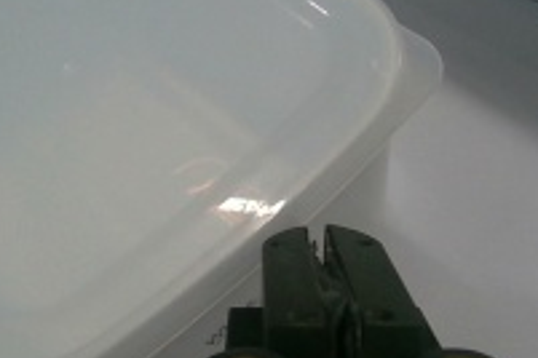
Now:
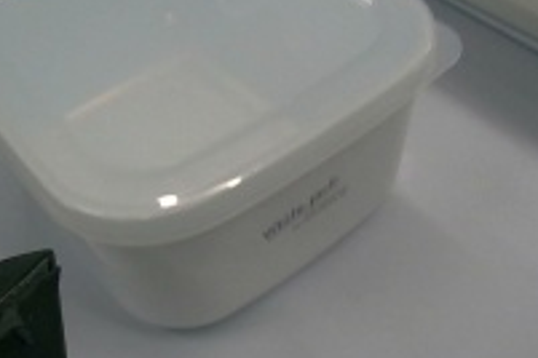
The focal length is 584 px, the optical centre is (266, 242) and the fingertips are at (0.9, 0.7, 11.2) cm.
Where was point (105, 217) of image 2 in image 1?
out of view
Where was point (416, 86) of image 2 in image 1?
[389, 133]
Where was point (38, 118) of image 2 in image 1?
out of view
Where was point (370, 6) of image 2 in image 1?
[322, 24]
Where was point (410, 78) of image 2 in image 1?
[377, 125]
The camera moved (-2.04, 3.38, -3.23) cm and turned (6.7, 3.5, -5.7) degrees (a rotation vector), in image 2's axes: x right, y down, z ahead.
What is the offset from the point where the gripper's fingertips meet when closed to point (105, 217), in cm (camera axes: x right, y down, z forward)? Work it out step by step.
In image 1: out of view, so can't triangulate
Depth ≈ 11.8 cm
Right of the camera = (x − centre x) × depth / focal length = (105 − 266) × 11.8 / 584 = -3.3 cm
Down from the camera = (y − centre y) × depth / focal length = (217 − 242) × 11.8 / 584 = -0.5 cm
From the fingertips = (right, down, depth) − fingertips = (-3.3, -0.5, 11.8) − (0.9, 0.7, 11.2) = (-4.2, -1.2, 0.6) cm
Between the fingers? maybe
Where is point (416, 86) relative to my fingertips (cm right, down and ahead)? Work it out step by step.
In image 1: (389, 133)
Lens distortion: small
With the camera's turn undone = (389, 133) rotated by (-6.7, -3.5, 5.7) degrees = (357, 214)
Shift in y = 214 − 86 = 128 px
Pixels from centre = 214 − 242 = -28 px
Depth = (focal length × move down − pixels from centre × move ahead) / shift = (584 × 3.38 − (-28) × (-3.23)) / 128 = (1973.92 − 90.44) / 128 = 1883.48 / 128 = 14.7 cm
Right of the camera = (x − centre x) × depth / focal length = (416 − 266) × 14.7 / 584 = 3.8 cm
Down from the camera = (y − centre y) × depth / focal length = (86 − 242) × 14.7 / 584 = -3.9 cm
From the fingertips = (right, down, depth) − fingertips = (3.8, -3.9, 14.7) − (0.9, 0.7, 11.2) = (2.9, -4.6, 3.5) cm
Between the fingers? no
